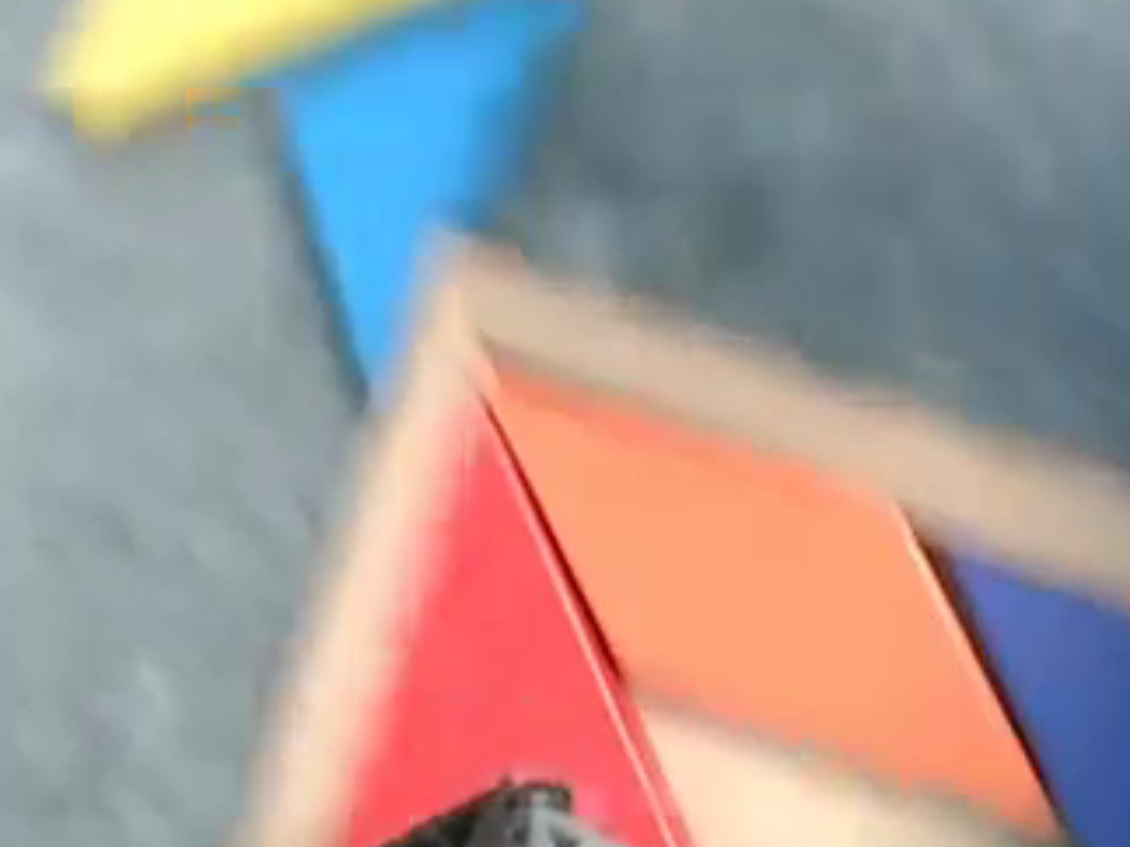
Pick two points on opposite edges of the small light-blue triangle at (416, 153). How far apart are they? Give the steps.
True size ≈ 3.0 cm
Endpoints: (288, 73), (496, 203)
Size in the image = √((496 - 288)² + (203 - 73)²) = 245 px
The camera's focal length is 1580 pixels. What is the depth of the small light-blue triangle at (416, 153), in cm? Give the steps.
Depth = focal length · true size / size in the image = 1580 · 3.0 / 245 = 19.3 cm
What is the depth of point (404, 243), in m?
0.187
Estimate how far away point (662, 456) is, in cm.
17.8
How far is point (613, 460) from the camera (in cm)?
17.9
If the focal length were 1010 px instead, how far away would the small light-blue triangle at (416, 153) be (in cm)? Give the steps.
Depth = focal length · true size / size in the image = 1010 · 3.0 / 245 = 12.4 cm
